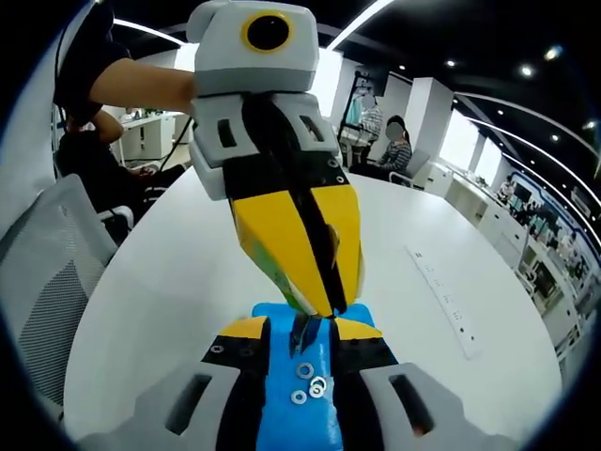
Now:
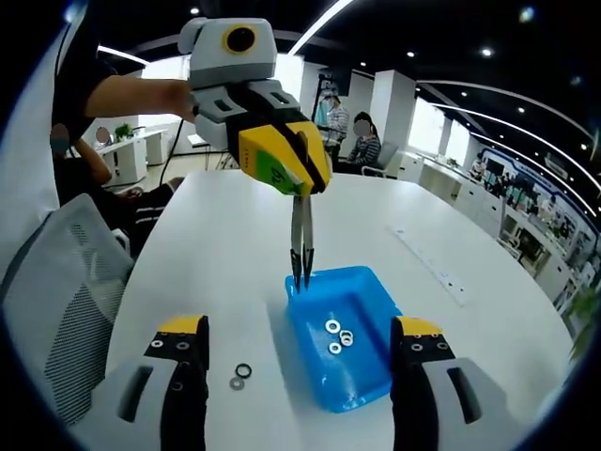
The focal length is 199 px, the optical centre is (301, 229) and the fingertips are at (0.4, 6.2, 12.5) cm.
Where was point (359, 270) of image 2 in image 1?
[355, 307]
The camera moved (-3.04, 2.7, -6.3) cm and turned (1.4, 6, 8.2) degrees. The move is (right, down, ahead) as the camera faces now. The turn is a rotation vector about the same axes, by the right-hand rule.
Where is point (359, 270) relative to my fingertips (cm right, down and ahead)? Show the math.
Match in image 1: (355, 307)
Lens distortion: too large to triangulate
Estimated depth ≈ 26.5 cm
Right of the camera ≈ 8.0 cm
Down from the camera ≈ 5.6 cm
From the fingertips = (right, down, depth) - fingertips = (8.0, 5.6, 26.5) - (0.4, 6.2, 12.5) = (7.6, -0.6, 14.0) cm
Between the fingers? no
